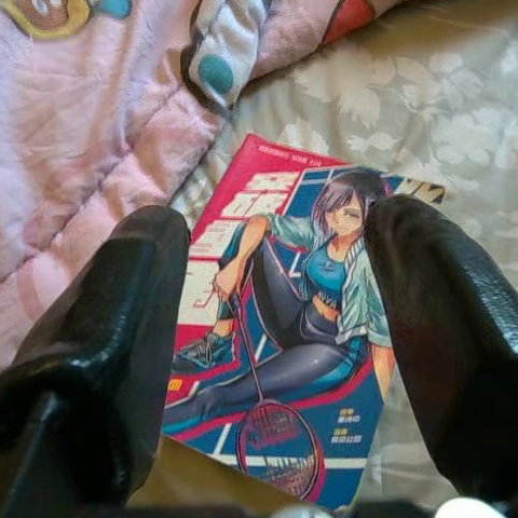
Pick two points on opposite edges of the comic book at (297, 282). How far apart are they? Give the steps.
Real size ≈ 19.7 cm
Edges: (244, 471), (333, 159)
Size in pixels = √((333 - 244)² + (471 - 159)²) = 324 px
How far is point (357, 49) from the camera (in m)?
0.354
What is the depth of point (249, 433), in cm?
21.6
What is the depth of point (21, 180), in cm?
25.4
